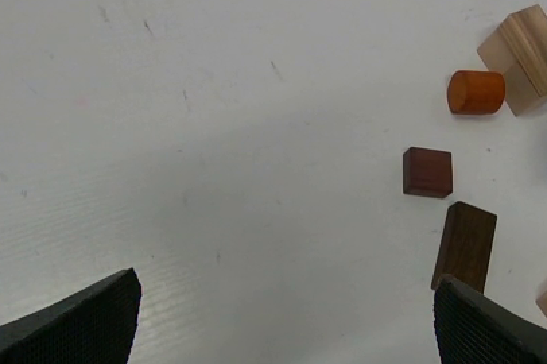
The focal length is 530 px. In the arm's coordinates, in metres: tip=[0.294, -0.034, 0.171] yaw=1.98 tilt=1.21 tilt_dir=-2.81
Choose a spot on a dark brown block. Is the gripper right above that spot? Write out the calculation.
Dark brown block: pixel (469, 227)
Spot straight below the gripper: (237, 338)
Error right in the picture ≈ 0.144 m
Error up in the picture ≈ 0.074 m
Picture right, in the arm's axes = (cos(yaw), sin(yaw)) = (cos(1.98), sin(1.98)) = (-0.398, 0.917)
Picture up, in the arm's axes = (-sin(yaw), cos(yaw)) = (-0.917, -0.398)
Move = error right × picture right + error up × picture up = 0.144 × (-0.398, 0.917) + 0.074 × (-0.917, -0.398) = (-0.125, 0.103) m
Goal = tip + move = (0.294, -0.034) + (-0.125, 0.103) = (0.169, 0.069) m
Length of the move = √((-0.125)² + 0.103²) = 0.162 m
Lined up (within 0.02 m)? 0.162 ≥ 0.02, so no
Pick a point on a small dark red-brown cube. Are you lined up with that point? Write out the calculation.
Small dark red-brown cube: pixel (427, 169)
Spot straight below the gripper: (237, 338)
Error right in the picture ≈ 0.117 m
Error up in the picture ≈ 0.112 m
Picture right, in the arm's axes = (cos(yaw), sin(yaw)) = (cos(1.98), sin(1.98)) = (-0.398, 0.917)
Picture up, in the arm's axes = (-sin(yaw), cos(yaw)) = (-0.917, -0.398)
Move = error right × picture right + error up × picture up = 0.117 × (-0.398, 0.917) + 0.112 × (-0.917, -0.398) = (-0.149, 0.063) m
Goal = tip + move = (0.294, -0.034) + (-0.149, 0.063) = (0.145, 0.029) m
Length of the move = √((-0.149)² + 0.063²) = 0.162 m
Lined up (within 0.02 m)? 0.162 ≥ 0.02, so no
